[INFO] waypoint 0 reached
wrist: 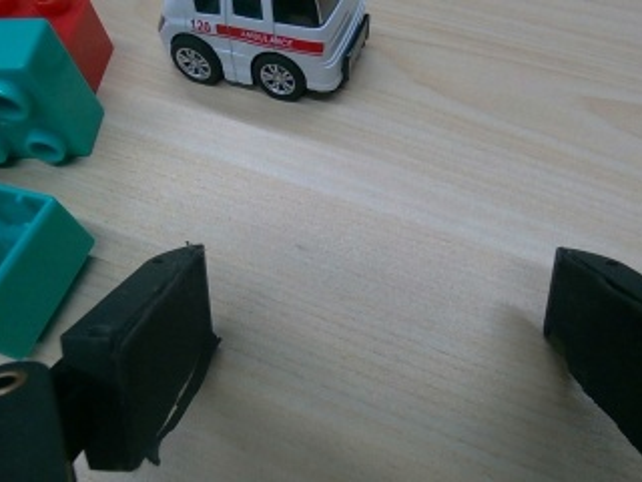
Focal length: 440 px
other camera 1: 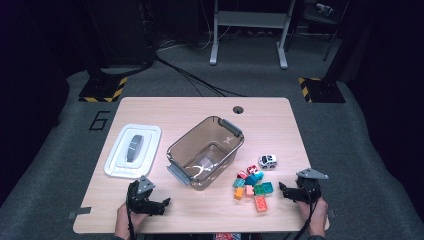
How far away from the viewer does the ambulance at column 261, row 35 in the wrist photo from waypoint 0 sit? 125mm, roughly.
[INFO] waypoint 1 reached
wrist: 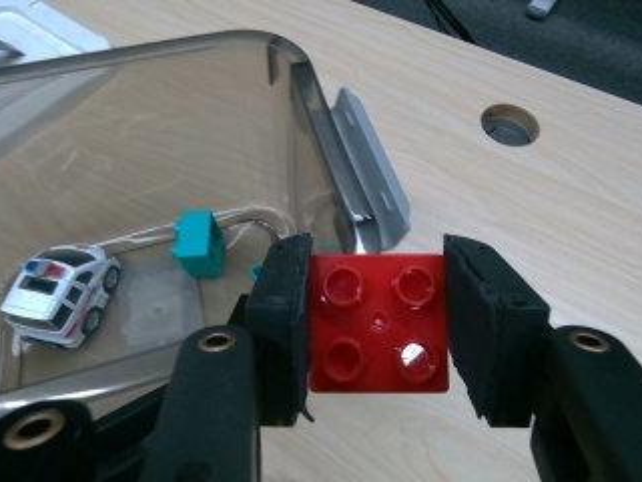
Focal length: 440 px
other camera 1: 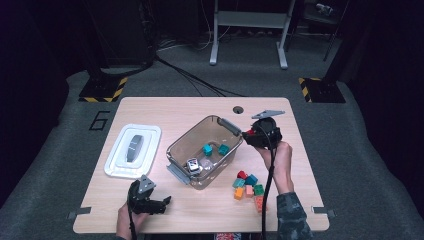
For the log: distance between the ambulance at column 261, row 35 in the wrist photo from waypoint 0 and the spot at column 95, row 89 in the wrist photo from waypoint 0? ~61mm
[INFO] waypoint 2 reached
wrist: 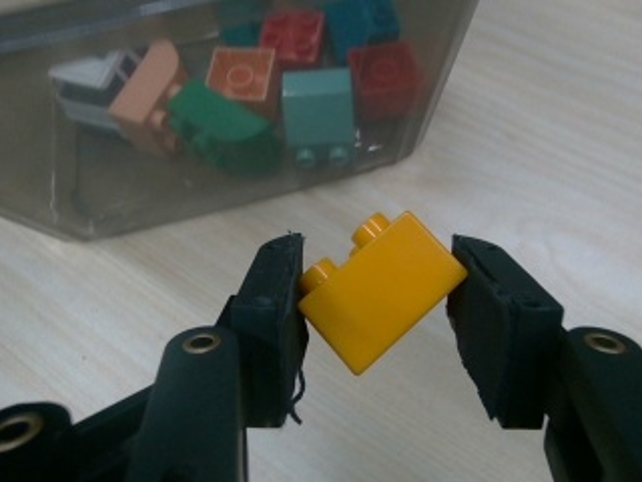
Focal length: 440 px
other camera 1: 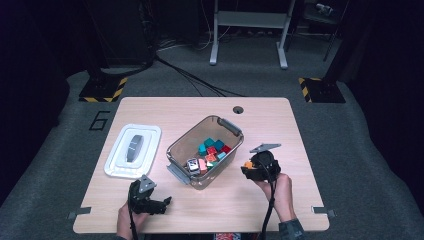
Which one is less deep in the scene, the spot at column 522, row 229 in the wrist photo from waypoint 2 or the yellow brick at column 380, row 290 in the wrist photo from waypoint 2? The yellow brick at column 380, row 290 in the wrist photo from waypoint 2 is closer to the camera.
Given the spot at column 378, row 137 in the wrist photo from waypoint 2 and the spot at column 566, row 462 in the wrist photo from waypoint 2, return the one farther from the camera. The spot at column 378, row 137 in the wrist photo from waypoint 2, I'd say.
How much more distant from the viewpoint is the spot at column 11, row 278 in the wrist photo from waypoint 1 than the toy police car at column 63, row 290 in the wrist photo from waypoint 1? 51mm more distance.
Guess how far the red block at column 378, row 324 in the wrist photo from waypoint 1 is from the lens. 94mm or so.
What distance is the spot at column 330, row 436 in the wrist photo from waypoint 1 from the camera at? Roughly 248mm from the viewpoint.
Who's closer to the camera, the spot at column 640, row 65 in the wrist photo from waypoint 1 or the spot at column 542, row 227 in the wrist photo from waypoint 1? The spot at column 542, row 227 in the wrist photo from waypoint 1 is closest.
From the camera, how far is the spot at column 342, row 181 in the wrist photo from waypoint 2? I'd say 222mm.
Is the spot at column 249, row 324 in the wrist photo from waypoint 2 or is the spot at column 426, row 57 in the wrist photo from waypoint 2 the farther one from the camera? Looks like the spot at column 426, row 57 in the wrist photo from waypoint 2.
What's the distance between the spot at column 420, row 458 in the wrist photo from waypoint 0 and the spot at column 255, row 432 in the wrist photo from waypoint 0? 35mm or so.
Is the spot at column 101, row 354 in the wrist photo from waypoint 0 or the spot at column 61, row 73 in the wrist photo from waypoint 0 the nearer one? The spot at column 101, row 354 in the wrist photo from waypoint 0 is nearer the lens.
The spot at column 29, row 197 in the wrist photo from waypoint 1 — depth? Roughly 285mm from the viewpoint.
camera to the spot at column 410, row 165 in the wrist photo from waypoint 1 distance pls About 343mm from the camera.
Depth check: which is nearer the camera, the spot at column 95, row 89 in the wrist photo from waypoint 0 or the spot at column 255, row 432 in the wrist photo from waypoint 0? The spot at column 255, row 432 in the wrist photo from waypoint 0, it seems.
